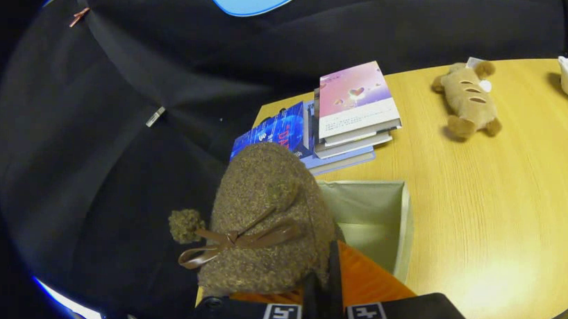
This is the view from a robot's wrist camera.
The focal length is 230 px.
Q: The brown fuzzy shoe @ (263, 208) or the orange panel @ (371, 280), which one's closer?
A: the orange panel
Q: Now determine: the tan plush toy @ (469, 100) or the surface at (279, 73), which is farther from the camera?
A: the surface at (279, 73)
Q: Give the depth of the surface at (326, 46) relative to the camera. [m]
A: 0.603 metres
